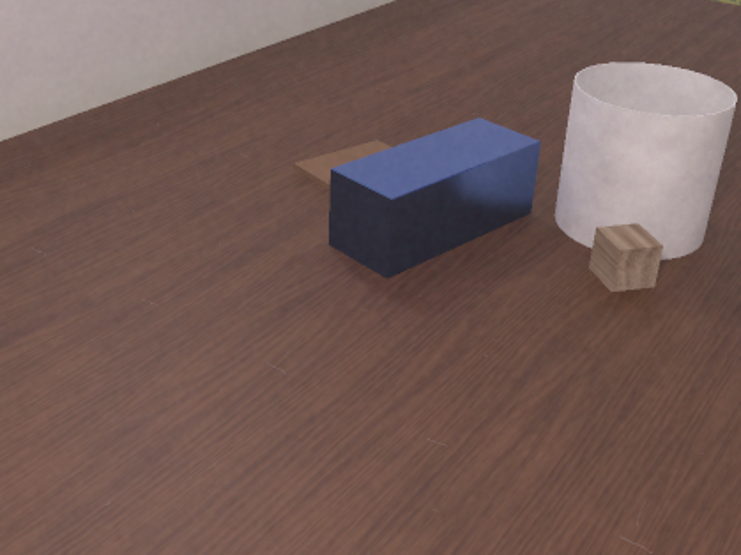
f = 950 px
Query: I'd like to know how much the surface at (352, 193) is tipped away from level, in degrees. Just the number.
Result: 90
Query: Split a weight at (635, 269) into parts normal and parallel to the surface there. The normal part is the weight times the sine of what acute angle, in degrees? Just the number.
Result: 0
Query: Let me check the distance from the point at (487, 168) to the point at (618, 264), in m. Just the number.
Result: 0.13
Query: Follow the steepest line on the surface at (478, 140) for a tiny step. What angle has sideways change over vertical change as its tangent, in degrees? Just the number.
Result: 90
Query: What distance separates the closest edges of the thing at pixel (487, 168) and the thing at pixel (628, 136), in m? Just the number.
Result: 0.02
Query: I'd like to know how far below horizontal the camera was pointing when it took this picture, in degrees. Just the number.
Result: 31
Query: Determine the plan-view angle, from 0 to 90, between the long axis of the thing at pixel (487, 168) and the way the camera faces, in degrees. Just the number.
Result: 45
